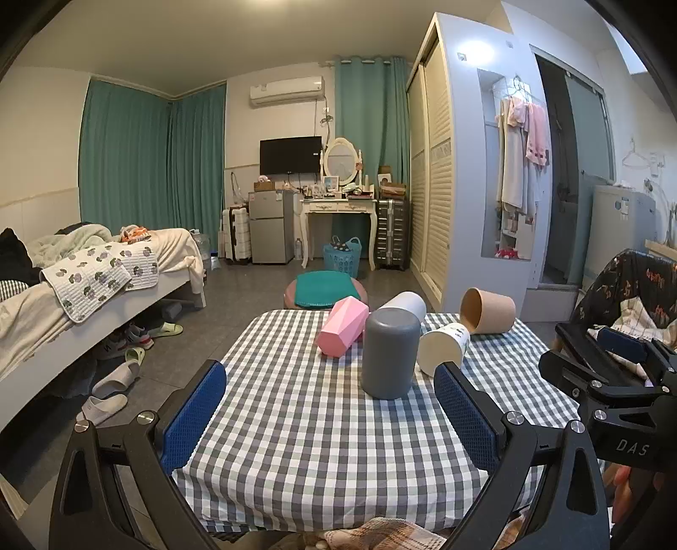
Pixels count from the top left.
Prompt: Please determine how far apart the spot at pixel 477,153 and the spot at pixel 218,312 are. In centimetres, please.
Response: 192 centimetres.

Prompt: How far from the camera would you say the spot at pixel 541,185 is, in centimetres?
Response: 110 centimetres.

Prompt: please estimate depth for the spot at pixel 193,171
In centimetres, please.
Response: 297 centimetres.

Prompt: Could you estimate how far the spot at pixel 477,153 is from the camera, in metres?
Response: 1.12 metres.

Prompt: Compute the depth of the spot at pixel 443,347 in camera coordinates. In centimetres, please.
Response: 32 centimetres.

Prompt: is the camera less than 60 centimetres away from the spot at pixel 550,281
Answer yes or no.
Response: No.

